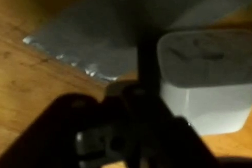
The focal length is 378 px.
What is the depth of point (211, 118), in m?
0.156
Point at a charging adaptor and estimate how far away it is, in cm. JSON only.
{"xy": [205, 106], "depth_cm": 14.9}
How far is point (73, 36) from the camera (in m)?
0.157
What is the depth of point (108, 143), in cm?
11.9
